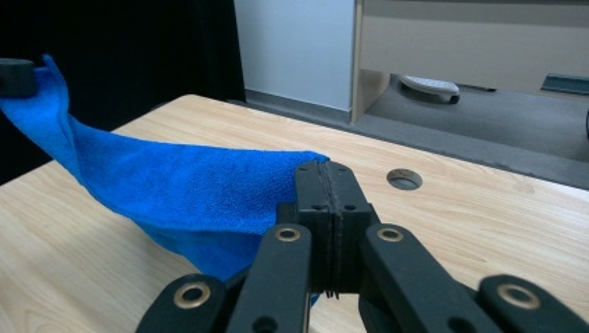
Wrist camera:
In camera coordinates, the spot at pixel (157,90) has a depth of 1.499 metres.
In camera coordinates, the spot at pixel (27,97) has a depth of 0.225 metres.
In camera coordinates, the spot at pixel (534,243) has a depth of 0.334 metres.
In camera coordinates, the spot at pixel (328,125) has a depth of 1.731 metres.
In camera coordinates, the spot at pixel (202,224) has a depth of 0.127 metres.
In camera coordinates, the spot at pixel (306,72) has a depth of 1.716 metres.
